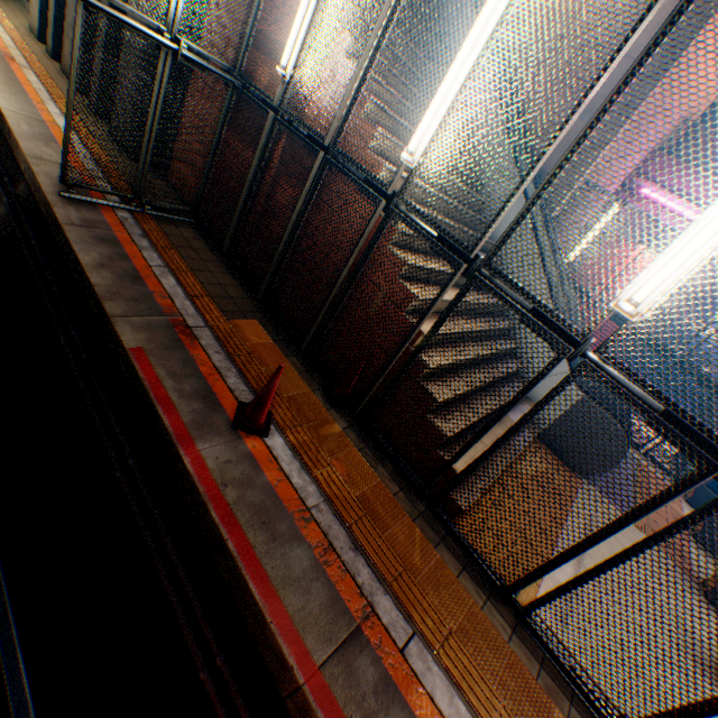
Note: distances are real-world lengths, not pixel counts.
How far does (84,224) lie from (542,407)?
21.0ft

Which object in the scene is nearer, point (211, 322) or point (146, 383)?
point (146, 383)

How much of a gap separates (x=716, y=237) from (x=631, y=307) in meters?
0.65

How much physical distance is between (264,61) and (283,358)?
4.69 metres

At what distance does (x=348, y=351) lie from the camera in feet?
16.8

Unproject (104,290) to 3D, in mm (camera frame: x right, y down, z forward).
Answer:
(-3097, -841, 4375)

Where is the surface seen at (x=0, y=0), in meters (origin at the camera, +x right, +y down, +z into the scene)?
(-12.15, -12.15, 12.16)

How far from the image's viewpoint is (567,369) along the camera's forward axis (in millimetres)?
6934

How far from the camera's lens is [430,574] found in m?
3.65

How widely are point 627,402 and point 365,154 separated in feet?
12.4

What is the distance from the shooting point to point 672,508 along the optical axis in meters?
8.26

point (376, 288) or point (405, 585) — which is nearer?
point (405, 585)

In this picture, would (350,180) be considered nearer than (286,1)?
Yes

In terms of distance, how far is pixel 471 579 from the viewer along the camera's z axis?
3877 mm

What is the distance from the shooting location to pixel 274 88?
5145 millimetres

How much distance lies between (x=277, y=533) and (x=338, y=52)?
5.80 meters

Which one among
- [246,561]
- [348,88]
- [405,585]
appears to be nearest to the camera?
[246,561]

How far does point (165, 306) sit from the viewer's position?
4.71 meters

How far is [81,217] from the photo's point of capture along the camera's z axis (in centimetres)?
525

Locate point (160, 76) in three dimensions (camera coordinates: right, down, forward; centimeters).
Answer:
(-290, -414, 526)

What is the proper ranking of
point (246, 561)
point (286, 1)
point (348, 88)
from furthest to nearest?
point (286, 1), point (348, 88), point (246, 561)

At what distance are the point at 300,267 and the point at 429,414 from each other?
9.10 feet

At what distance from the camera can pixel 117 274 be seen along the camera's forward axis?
4.71 m
